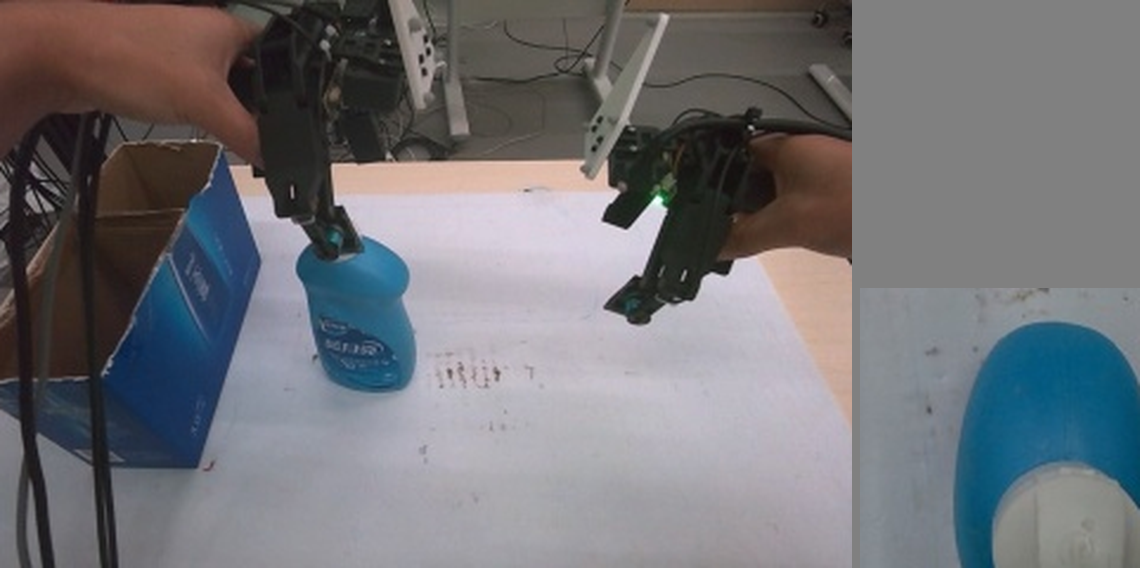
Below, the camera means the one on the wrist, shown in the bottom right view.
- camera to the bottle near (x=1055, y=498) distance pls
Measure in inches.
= 4.2
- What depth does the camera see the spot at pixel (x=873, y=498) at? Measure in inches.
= 11.8
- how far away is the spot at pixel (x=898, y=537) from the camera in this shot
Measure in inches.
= 11.9
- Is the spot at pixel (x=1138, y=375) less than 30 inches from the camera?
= Yes.
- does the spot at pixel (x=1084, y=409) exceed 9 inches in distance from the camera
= No.
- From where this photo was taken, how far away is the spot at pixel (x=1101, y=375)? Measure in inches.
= 5.3
